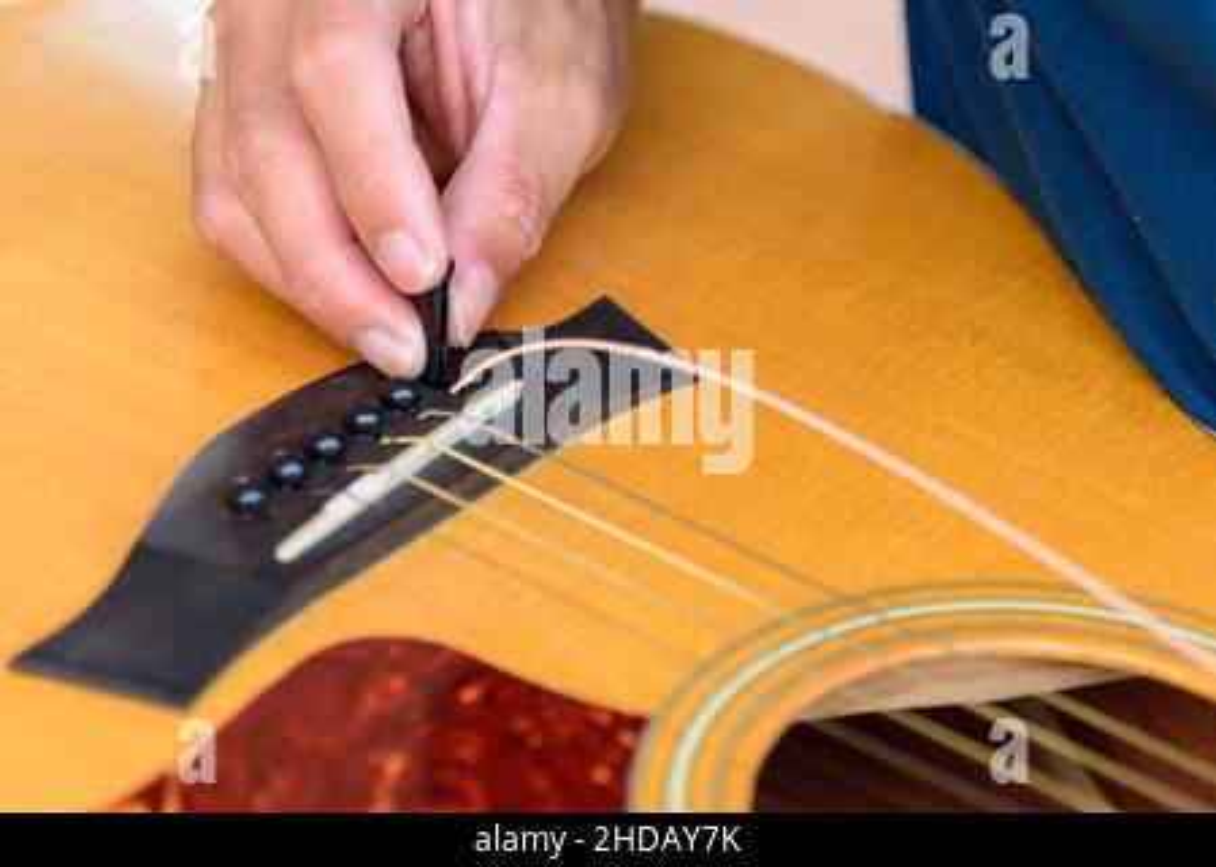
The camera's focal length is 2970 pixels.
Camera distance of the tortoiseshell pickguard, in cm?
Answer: approx. 57 centimetres
